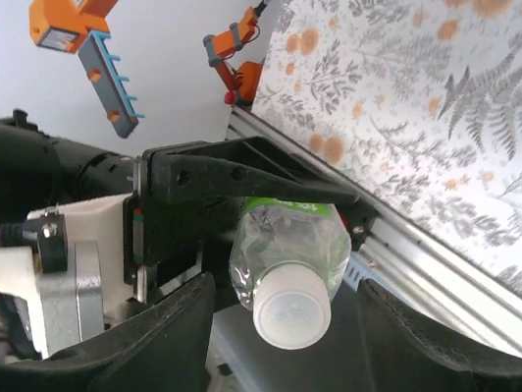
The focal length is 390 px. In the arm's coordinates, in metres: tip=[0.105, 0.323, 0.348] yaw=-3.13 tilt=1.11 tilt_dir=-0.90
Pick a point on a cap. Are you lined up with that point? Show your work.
Cap: pixel (289, 313)
Going straight down, the gripper lands at: (292, 282)
Offset right in the picture ≈ -0.001 m
Offset up in the picture ≈ -0.013 m
Picture right, in the arm's axes = (cos(yaw), sin(yaw)) = (cos(-3.13), sin(-3.13)) = (-1.000, -0.012)
Picture up, in the arm's axes = (-sin(yaw), cos(yaw)) = (0.012, -1.000)
Move = offset right × picture right + offset up × picture up = -0.001 × (-1.000, -0.012) + (-0.013) × (0.012, -1.000) = (0.001, 0.013) m
Goal = tip + move = (0.105, 0.323) + (0.001, 0.013) = (0.106, 0.336) m
Length of the move = √(0.001² + 0.013²) = 0.013 m
Lined up (within 0.02 m)? 0.013 < 0.02, so yes
